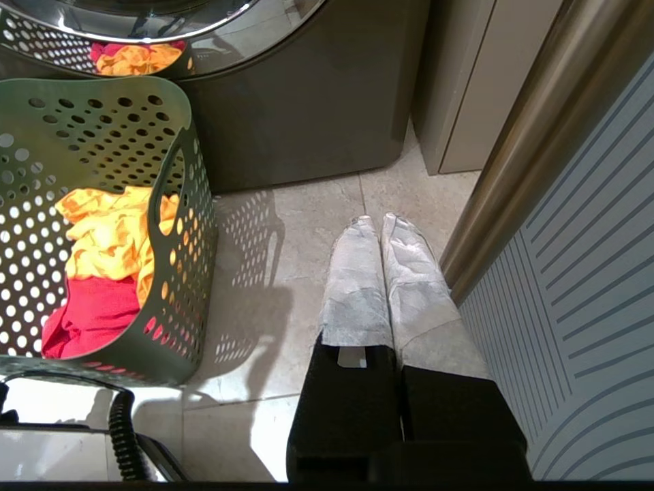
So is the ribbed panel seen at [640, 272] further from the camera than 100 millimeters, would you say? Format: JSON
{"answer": true}
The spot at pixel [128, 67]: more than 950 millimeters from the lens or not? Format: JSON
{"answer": false}
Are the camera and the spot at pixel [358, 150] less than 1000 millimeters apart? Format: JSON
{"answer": true}
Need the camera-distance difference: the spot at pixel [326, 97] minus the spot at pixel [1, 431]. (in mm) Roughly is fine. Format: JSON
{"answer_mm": 210}
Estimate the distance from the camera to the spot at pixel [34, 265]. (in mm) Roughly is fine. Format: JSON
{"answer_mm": 657}
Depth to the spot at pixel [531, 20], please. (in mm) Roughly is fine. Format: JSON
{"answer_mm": 550}
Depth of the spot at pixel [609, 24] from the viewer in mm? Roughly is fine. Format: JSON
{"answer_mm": 177}
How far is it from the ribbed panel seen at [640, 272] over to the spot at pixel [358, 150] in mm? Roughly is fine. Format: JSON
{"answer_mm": 613}
